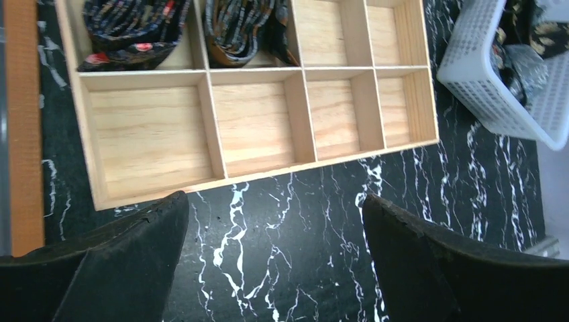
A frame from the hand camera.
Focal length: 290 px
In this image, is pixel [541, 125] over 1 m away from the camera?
no

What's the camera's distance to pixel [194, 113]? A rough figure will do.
Maybe 0.32 m.

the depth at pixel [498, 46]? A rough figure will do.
0.50 m or so.

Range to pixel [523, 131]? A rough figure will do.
The depth is 0.49 m.

